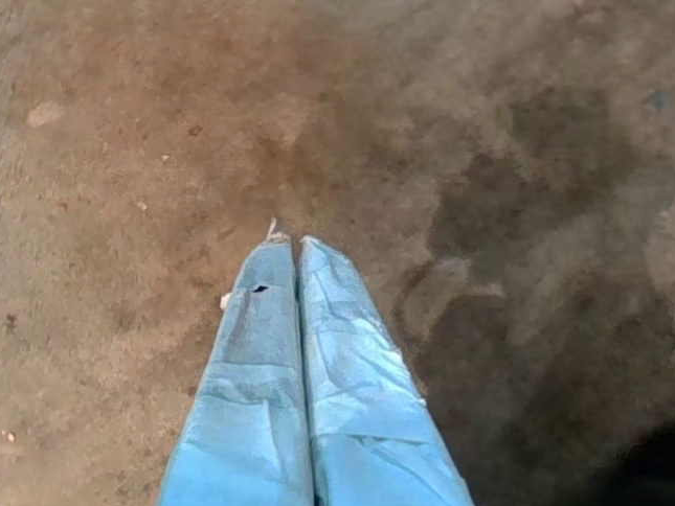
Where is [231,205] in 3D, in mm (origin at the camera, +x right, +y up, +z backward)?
(-85, 37, -535)

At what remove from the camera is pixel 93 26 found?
0.52 meters

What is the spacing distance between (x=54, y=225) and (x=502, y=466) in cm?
41.0

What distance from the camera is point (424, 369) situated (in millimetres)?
556

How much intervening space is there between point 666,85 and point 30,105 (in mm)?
497

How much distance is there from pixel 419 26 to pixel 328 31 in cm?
7.1

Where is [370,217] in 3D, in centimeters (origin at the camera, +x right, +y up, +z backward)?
(2.4, 2.7, -55.0)

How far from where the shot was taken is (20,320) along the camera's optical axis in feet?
1.68

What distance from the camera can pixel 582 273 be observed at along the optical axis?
1.881ft

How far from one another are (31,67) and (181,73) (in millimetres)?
119

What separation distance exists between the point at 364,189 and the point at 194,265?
5.80 inches

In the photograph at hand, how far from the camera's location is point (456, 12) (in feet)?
1.83

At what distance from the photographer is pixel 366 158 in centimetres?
54.9

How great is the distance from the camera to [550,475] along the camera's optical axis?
571 millimetres

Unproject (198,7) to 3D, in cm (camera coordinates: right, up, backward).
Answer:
(-11.0, 19.1, -53.1)

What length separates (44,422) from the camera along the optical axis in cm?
51.4

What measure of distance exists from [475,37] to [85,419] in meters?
0.43

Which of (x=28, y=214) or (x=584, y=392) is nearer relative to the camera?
(x=28, y=214)

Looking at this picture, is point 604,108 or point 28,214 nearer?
point 28,214

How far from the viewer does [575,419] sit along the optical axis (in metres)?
0.57
